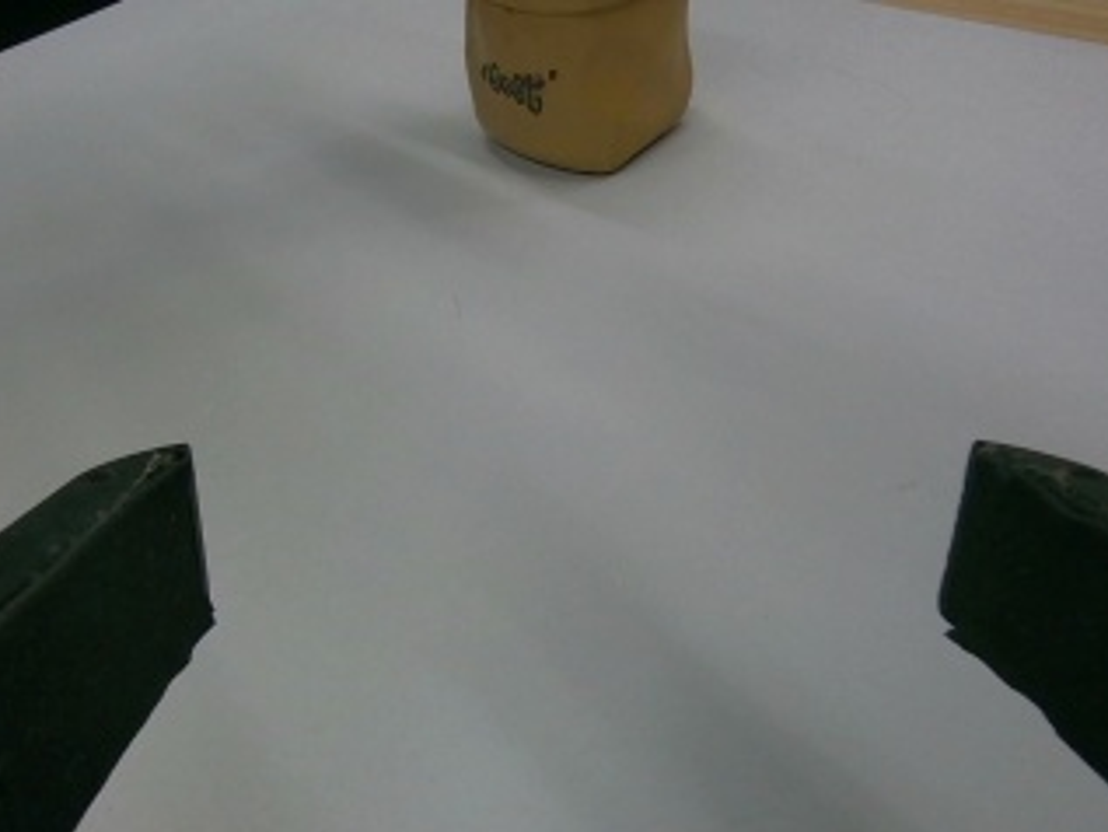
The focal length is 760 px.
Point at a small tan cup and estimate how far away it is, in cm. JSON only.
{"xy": [578, 61], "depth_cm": 24.7}
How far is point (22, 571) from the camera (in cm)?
6.3
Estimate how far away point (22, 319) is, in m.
0.281
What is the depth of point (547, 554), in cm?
17.8
